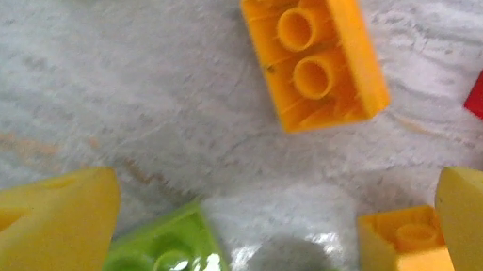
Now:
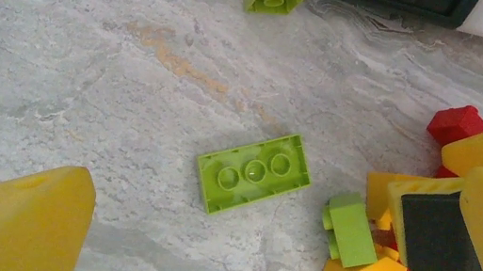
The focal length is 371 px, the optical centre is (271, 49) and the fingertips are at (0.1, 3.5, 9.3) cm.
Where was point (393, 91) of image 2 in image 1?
[389, 57]
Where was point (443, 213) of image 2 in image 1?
out of view
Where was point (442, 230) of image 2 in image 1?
out of view
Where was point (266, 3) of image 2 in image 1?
out of view
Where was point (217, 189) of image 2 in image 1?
out of view
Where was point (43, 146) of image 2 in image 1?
out of view
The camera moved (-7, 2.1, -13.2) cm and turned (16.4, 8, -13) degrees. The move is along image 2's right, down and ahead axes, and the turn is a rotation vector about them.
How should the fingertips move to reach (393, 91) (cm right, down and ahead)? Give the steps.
In image 1: (389, 57)
Lens distortion: small
Corrected for the turn = (389, 57) rotated by (-16.4, -8, 13) degrees = (322, 186)
Parallax in y = 186 − 91 = 95 px
Pixels from centre = 186 − 49 = 137 px
Depth = (focal length × move down − pixels from centre × move ahead) / parallax = (371 × 2.1 − 137 × (-13.2)) / 95 = (779.1 − (-1808.4)) / 95 = 2587.5 / 95 = 27.2 cm
Right of the camera = (x − centre x) × depth / focal length = (393 − 271) × 27.2 / 371 = 8.9 cm
Down from the camera = (y − centre y) × depth / focal length = (91 − 49) × 27.2 / 371 = 3.1 cm
Offset = (right, down, depth) − fingertips = (8.9, 3.1, 27.2) − (0.1, 3.5, 9.3) = (8.8, -0.4, 17.9) cm
Between the fingers? no
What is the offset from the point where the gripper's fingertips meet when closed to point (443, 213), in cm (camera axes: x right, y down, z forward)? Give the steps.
In image 1: out of view, so can't triangulate
Depth by eye ≈ 15.2 cm
Right of the camera = (x − centre x) × depth / focal length = (443 − 271) × 15.2 / 371 = 7.0 cm
Down from the camera = (y − centre y) × depth / focal length = (213 − 49) × 15.2 / 371 = 6.7 cm
Offset = (right, down, depth) − fingertips = (7.0, 6.7, 15.2) − (0.1, 3.5, 9.3) = (6.9, 3.2, 5.9) cm
Between the fingers? no
